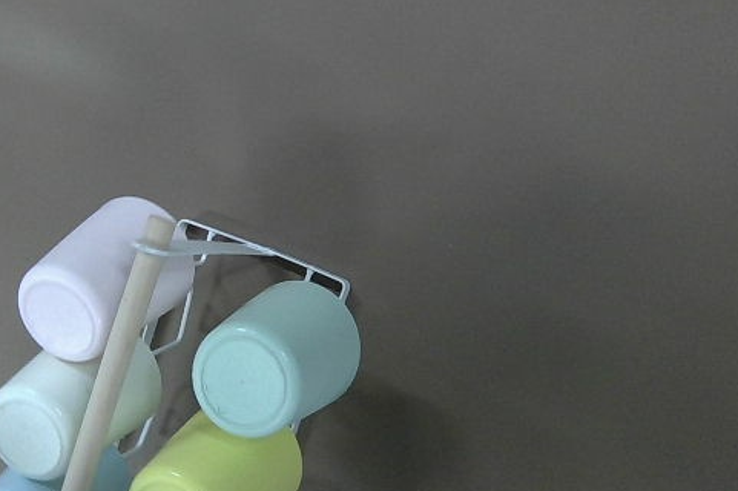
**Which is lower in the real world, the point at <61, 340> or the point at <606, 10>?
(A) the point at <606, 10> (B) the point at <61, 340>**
(A) the point at <606, 10>

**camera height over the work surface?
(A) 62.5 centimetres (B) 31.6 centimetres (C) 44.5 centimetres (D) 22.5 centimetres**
(C) 44.5 centimetres

